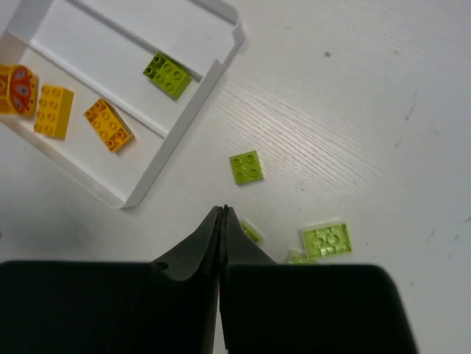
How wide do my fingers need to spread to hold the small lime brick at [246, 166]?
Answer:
3.1 cm.
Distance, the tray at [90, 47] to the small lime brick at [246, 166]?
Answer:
26.5 cm.
